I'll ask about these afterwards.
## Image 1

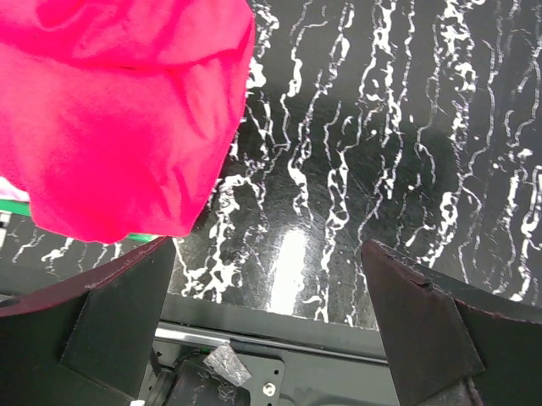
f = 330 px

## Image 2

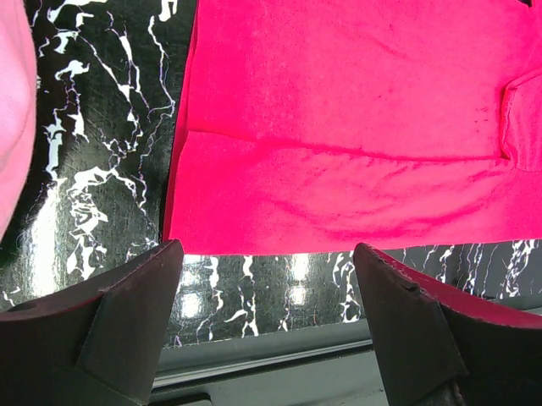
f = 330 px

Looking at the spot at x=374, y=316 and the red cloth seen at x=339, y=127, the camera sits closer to the spot at x=374, y=316.
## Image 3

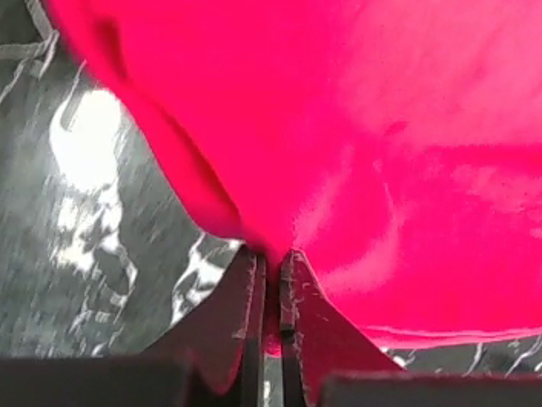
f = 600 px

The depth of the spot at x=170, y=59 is 21.2 cm.
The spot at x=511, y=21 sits 28.2 cm from the camera.
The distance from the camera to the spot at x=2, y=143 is 20.6 cm.
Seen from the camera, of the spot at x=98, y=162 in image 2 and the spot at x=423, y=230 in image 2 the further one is the spot at x=423, y=230 in image 2.
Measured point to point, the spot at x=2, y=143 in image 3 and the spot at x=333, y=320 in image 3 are 15.6 cm apart.
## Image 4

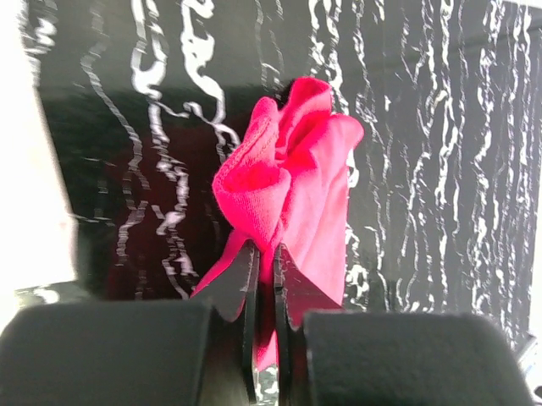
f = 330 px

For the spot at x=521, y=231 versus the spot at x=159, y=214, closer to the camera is the spot at x=159, y=214.
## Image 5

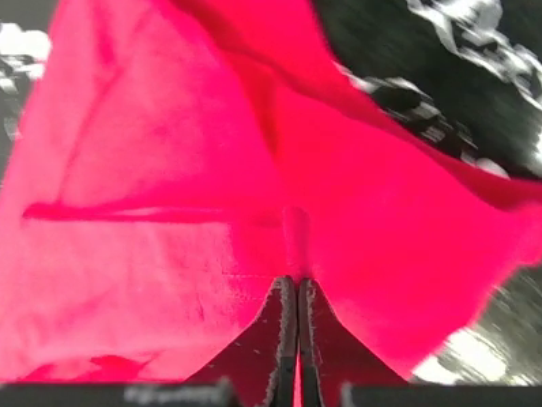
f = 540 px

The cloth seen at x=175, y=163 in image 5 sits 24.5 cm from the camera.
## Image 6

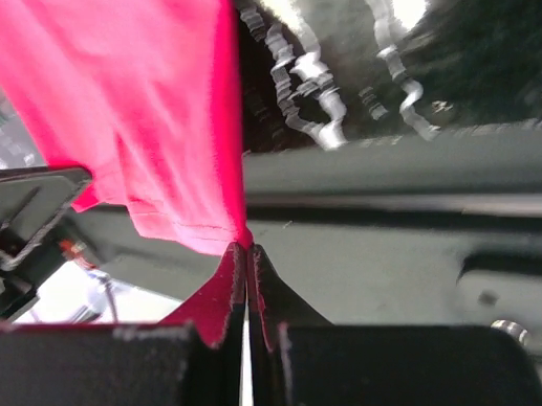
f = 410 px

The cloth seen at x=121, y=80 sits 19.0 cm from the camera.
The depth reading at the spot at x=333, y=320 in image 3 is 9.5 cm.
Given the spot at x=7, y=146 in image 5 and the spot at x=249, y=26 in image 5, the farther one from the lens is the spot at x=7, y=146 in image 5.
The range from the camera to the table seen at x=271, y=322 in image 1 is 41.4 cm.
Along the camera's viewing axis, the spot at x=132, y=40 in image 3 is 20.3 cm out.
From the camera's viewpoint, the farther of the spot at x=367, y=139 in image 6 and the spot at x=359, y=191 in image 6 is the spot at x=359, y=191 in image 6.
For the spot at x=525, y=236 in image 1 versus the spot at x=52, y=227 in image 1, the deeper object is the spot at x=525, y=236 in image 1.
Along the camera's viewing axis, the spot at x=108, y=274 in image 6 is 53.0 cm out.
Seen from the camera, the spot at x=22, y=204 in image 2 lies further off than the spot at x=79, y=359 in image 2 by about 16.5 cm.
